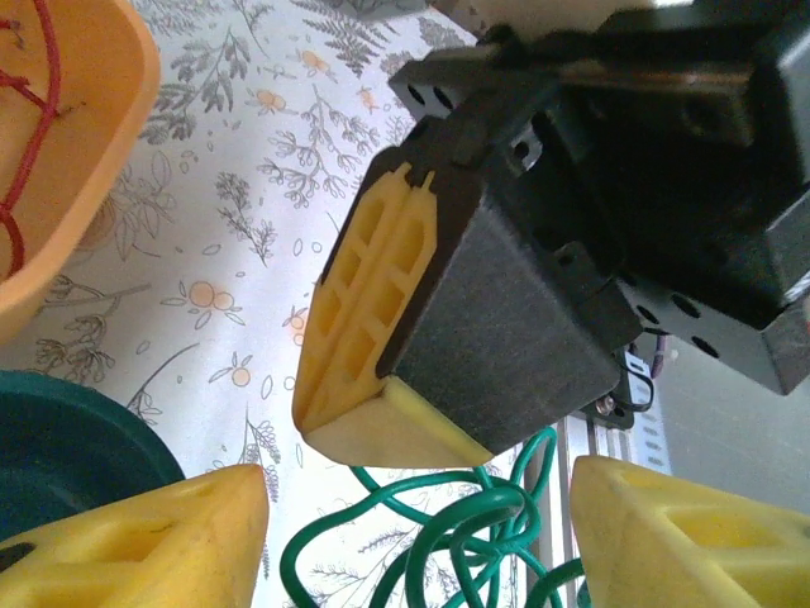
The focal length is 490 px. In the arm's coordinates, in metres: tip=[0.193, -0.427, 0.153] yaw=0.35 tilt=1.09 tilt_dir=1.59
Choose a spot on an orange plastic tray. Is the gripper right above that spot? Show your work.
Orange plastic tray: at (108, 51)
Spot straight below the gripper: (239, 543)
Offset right in the picture: about -0.094 m
Offset up in the picture: about 0.167 m
Picture right, in the arm's axes = (cos(yaw), sin(yaw)) = (cos(0.35), sin(0.35)) = (0.939, 0.343)
Picture up, in the arm's axes = (-sin(yaw), cos(yaw)) = (-0.343, 0.939)
Move = offset right * picture right + offset up * picture up = -0.094 * (0.939, 0.343) + 0.167 * (-0.343, 0.939) = (-0.146, 0.125) m
New position = tip + move = (0.193, -0.427) + (-0.146, 0.125) = (0.047, -0.302) m
Distance to move = sqrt((-0.146)^2 + 0.125^2) = 0.192 m
Lined up (within 0.02 m)? 0.192 >= 0.02, so no
